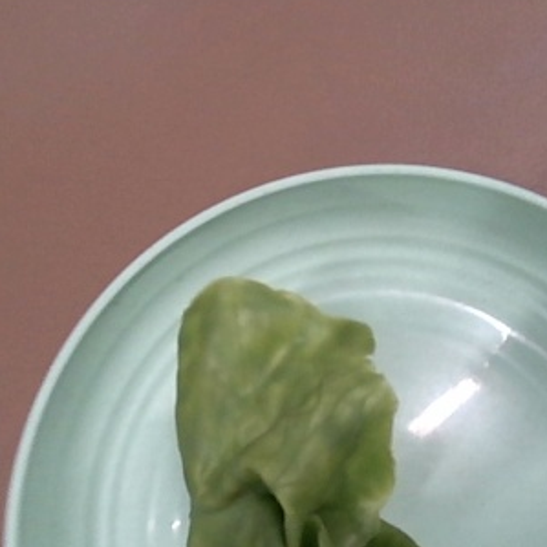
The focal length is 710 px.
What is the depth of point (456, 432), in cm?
20.4
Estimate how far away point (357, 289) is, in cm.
21.5
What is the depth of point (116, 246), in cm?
23.3
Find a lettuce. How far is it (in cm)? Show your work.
Position in the image: (286, 403)
Opposite edges: (189, 490), (393, 472)
Span in pixels = √((393 − 189)² + (490 − 472)²) = 205 px
True span ≈ 4.7 cm
Distance = focal length × true span / span in pixels = 710 × 4.7 / 205 = 16.3 cm
